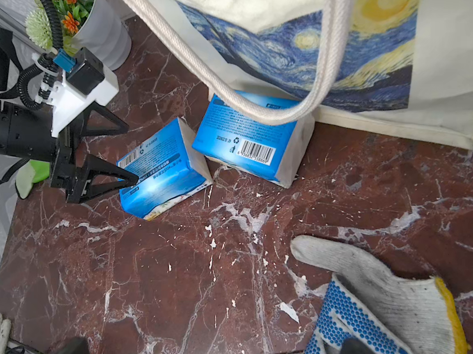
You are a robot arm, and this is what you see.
What's the distance from the claw tips to the canvas bag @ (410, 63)? No need to be exact. -> ~24 centimeters
In the direction the gripper is pointing, how far off is the barcoded tissue pack @ (170, 167)? No need to be exact. -> ~30 centimeters
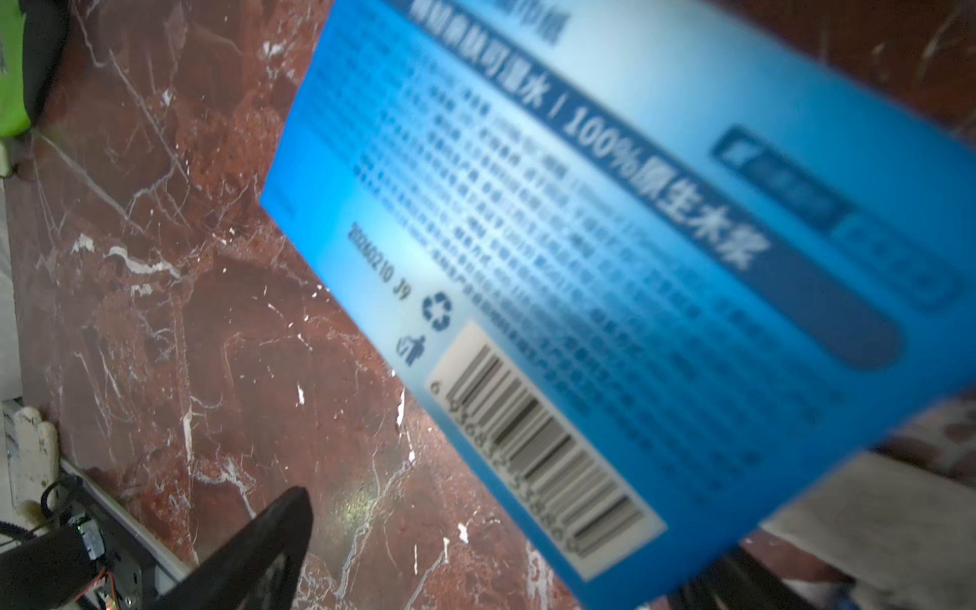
What's the distance from the claw tips to the blue tissue pack? No need to be exact. -> ~8 centimeters
